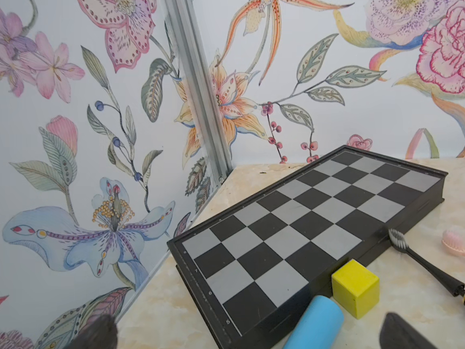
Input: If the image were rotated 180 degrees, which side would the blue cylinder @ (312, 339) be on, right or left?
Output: left
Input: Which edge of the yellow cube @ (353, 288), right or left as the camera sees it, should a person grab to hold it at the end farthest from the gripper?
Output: right
